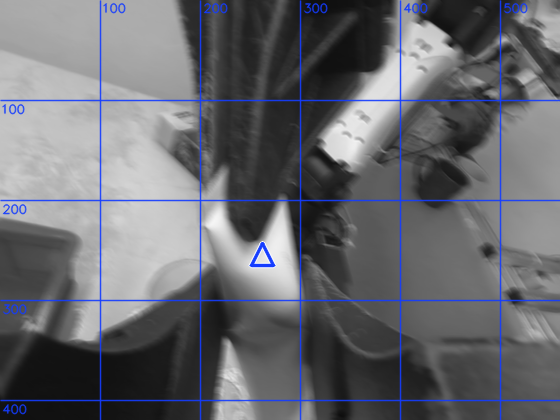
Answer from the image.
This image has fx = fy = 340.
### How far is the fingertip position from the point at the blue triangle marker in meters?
My estimate: 0.053 m.

